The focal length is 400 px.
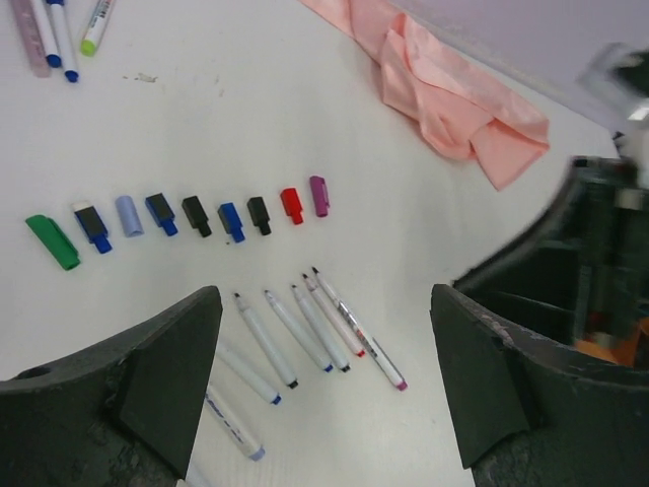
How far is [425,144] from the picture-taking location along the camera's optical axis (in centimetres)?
50.1

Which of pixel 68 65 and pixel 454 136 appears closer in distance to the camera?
pixel 68 65

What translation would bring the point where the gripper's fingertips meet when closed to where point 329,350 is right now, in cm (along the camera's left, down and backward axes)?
(-0.1, 7.1, -18.2)

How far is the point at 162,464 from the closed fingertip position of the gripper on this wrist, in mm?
75

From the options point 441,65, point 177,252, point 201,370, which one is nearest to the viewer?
point 201,370

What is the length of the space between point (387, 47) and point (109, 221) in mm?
360

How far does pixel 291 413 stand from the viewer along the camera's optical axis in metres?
0.30

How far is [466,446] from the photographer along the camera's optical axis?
110 millimetres

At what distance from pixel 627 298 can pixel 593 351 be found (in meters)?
0.04

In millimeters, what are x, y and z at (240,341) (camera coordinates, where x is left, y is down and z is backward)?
(69, 76, -303)

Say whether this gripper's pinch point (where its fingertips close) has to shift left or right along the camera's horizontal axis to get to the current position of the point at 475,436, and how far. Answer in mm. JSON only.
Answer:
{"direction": "right", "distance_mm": 41}

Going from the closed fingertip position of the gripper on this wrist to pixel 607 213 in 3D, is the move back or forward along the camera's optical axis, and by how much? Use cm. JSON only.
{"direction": "forward", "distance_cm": 4.4}

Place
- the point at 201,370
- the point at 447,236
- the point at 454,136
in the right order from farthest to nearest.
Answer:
the point at 454,136 → the point at 447,236 → the point at 201,370

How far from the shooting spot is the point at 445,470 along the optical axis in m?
0.34

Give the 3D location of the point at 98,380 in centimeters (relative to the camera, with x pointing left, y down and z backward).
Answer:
(4.2, 2.5, -7.0)

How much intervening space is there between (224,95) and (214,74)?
2.6cm

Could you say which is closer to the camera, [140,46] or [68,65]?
[68,65]

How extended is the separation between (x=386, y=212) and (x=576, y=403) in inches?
14.57

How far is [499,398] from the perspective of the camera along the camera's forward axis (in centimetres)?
8.9

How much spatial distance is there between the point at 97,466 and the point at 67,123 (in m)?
0.31

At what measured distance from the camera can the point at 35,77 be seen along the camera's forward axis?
303 mm

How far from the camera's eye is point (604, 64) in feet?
0.62

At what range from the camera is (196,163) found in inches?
13.44

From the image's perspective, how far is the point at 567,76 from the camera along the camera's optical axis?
2.263 ft

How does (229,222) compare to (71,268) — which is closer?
(71,268)

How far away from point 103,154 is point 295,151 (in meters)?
0.17

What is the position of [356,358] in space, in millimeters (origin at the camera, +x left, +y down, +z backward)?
(-23, 101, -344)
